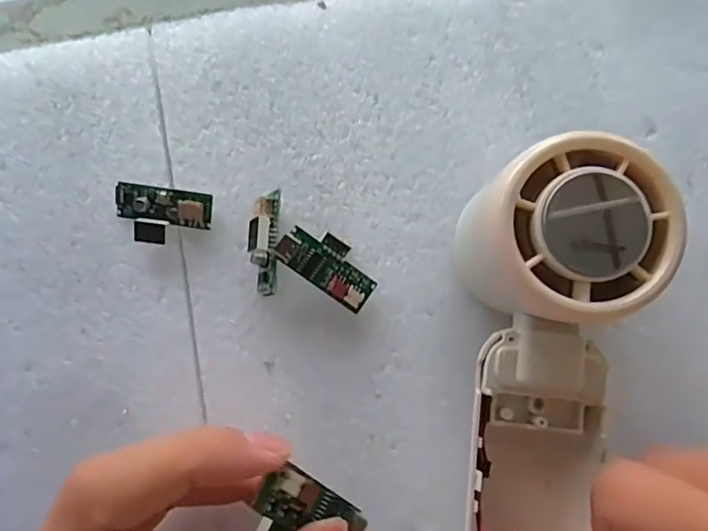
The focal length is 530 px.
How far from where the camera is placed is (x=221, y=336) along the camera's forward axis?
196 millimetres

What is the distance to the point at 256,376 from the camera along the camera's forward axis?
195mm

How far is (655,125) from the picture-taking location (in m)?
0.227

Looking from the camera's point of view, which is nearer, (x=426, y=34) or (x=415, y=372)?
(x=415, y=372)

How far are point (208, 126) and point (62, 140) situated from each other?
0.060m

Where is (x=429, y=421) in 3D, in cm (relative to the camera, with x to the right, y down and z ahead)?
(2.7, 5.7, 19.4)

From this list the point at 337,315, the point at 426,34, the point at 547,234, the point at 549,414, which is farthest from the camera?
the point at 426,34

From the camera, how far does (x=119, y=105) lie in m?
0.214

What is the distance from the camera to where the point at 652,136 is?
0.739 feet

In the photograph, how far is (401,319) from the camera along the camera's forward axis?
20.2 cm

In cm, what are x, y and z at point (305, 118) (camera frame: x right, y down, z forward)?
(-2.0, -6.1, 21.8)

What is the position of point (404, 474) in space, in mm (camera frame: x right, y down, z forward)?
(18, 75, 190)

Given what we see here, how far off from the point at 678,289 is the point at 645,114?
2.93 inches

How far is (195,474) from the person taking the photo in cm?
11.8

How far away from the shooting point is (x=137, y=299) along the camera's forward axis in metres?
0.198

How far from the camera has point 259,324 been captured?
199 mm

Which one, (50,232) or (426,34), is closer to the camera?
(50,232)

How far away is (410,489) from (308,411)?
45 mm

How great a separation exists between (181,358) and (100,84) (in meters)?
0.120

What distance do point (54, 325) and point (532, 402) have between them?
175mm

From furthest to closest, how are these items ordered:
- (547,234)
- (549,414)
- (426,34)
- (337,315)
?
(426,34) > (337,315) > (549,414) > (547,234)

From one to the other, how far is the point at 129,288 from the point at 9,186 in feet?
0.219

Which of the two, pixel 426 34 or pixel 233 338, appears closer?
pixel 233 338
